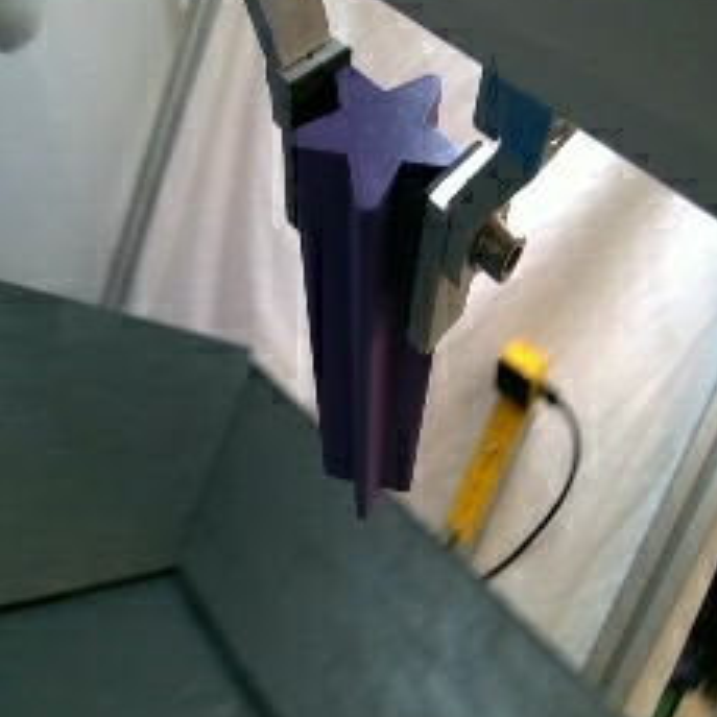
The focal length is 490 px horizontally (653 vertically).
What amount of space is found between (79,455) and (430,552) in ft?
1.142

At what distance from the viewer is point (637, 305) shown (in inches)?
20.67

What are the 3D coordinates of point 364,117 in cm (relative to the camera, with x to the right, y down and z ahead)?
(0.2, -4.8, 13.0)

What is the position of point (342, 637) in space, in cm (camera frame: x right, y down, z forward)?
(-1.5, 19.7, 46.0)

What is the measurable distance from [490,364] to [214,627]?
37.5cm

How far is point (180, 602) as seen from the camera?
0.488 meters

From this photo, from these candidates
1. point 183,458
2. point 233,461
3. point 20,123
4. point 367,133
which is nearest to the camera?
point 367,133

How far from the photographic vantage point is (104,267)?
995 mm

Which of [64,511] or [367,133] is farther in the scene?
[64,511]

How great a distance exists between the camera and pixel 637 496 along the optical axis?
1.662 feet

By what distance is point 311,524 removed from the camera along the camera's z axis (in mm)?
526

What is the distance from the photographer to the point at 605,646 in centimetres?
47.9

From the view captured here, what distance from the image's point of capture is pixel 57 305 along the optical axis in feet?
1.489

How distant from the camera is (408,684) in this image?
0.436m

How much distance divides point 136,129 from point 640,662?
40.15 inches

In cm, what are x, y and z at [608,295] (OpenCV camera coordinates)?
(27.1, -5.1, 53.9)

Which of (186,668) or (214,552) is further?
(214,552)

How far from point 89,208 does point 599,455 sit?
3.050 feet

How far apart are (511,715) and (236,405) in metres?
0.398

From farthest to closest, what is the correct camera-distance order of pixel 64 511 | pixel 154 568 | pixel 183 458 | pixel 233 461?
pixel 233 461
pixel 183 458
pixel 154 568
pixel 64 511

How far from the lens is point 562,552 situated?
53.8cm

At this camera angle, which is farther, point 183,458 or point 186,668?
point 183,458

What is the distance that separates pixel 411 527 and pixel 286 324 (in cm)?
33.1
